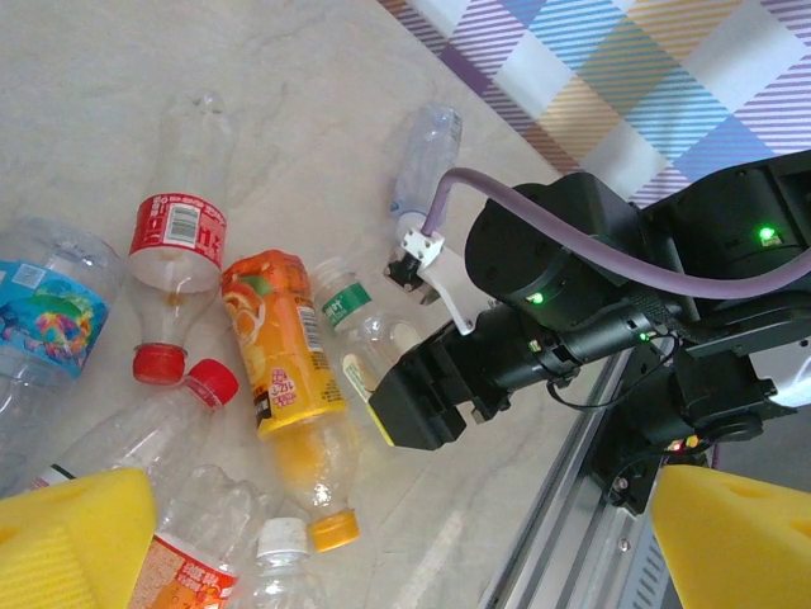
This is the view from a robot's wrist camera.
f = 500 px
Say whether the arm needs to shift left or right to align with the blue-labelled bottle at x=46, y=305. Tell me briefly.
The blue-labelled bottle at x=46, y=305? left.
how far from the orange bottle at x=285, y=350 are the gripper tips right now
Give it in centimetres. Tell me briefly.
Roughly 25.0 cm.
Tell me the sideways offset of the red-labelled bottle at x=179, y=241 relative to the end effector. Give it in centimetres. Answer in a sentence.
It comes to 14.6 cm left.
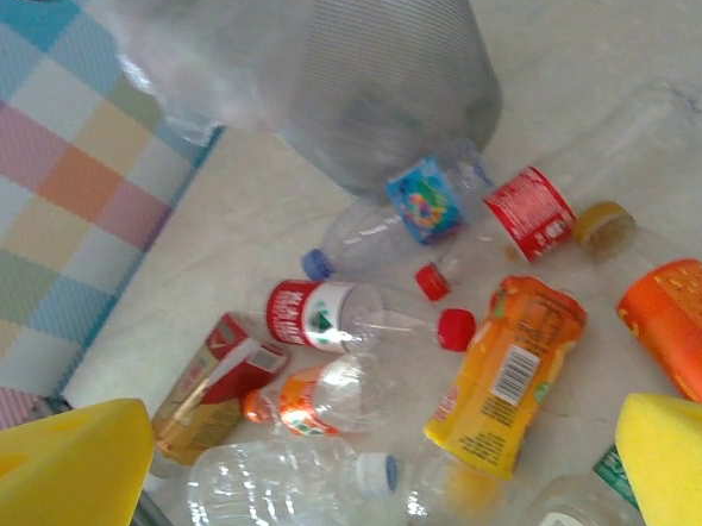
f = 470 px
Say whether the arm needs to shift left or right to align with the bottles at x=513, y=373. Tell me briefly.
The bottles at x=513, y=373? right.
